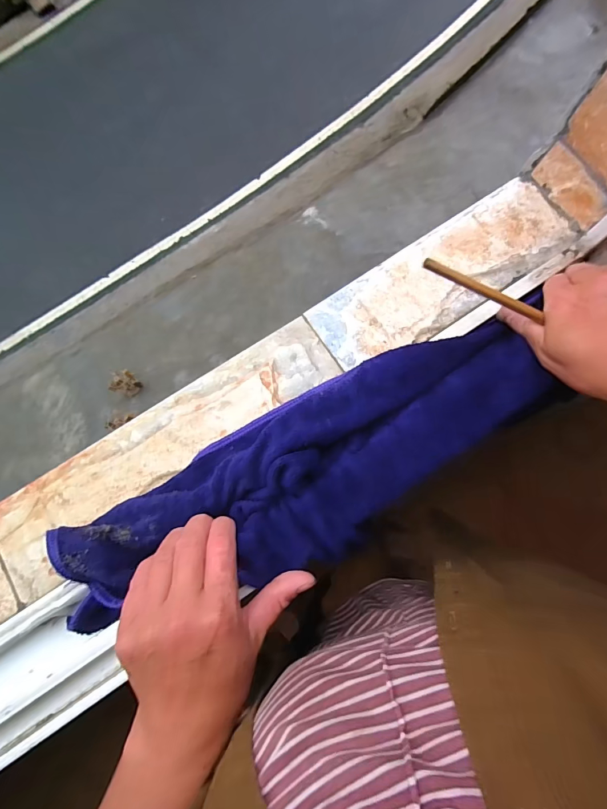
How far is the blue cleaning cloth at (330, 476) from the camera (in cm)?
27.9
